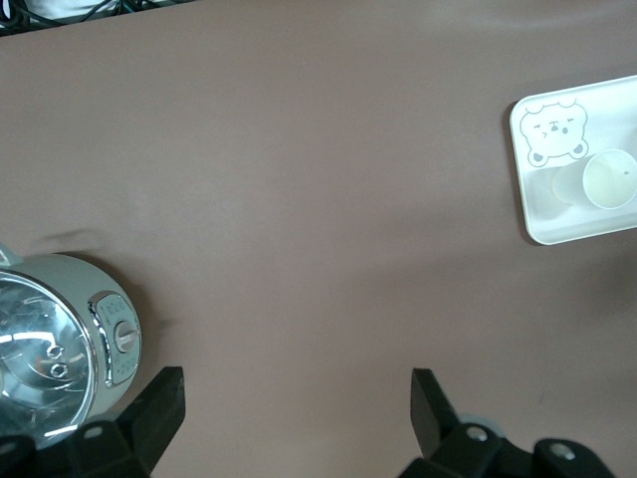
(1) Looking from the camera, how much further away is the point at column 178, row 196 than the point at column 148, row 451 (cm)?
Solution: 44.5
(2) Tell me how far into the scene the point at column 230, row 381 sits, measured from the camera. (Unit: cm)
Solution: 58.9
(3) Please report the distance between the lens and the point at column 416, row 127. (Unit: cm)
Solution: 56.9
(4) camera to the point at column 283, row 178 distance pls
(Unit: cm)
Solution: 56.9
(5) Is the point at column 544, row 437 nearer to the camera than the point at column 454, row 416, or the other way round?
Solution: point at column 454, row 416
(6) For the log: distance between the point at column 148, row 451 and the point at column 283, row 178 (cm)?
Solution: 47.5
